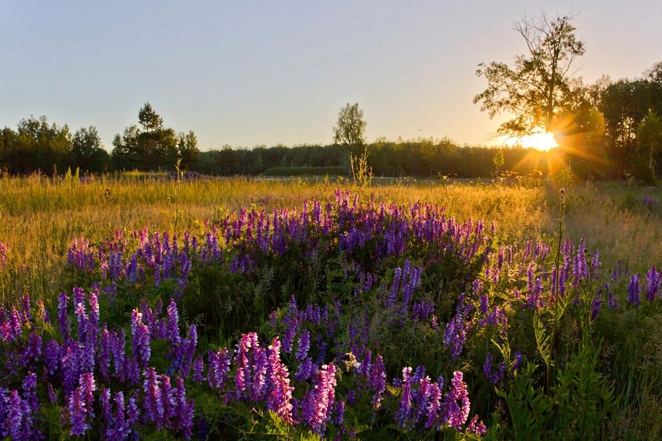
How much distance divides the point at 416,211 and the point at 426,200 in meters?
4.60

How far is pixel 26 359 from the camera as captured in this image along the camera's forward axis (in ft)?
6.79

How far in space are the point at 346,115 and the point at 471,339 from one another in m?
62.0

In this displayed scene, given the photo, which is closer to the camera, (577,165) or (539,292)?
(539,292)

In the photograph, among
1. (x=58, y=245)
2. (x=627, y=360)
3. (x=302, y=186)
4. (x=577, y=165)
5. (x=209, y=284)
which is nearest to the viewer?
(x=627, y=360)

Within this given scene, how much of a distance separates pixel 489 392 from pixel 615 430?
27.7 inches

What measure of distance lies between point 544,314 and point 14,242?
20.5 ft

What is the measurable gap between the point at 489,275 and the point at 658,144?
131ft

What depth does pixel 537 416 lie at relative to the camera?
2145mm

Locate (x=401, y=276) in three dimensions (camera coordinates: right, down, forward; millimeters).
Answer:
(554, 446, 3667)

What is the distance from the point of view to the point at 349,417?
1924 mm

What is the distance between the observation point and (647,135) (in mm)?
34968

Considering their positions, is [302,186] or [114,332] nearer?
[114,332]

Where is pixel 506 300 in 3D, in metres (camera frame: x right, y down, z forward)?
(1.34, 0.62, 3.55)

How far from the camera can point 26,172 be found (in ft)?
218

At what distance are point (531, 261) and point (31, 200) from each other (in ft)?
36.7

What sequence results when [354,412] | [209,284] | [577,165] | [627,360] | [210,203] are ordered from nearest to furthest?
[354,412], [627,360], [209,284], [210,203], [577,165]

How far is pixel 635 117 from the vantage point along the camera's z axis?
159ft

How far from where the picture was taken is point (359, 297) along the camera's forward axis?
3537 mm

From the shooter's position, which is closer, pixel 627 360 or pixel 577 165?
pixel 627 360

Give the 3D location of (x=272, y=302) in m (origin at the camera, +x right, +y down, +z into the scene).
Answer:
(-0.51, 0.72, 4.05)

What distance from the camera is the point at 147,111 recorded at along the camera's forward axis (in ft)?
198

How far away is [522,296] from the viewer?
3.47 metres
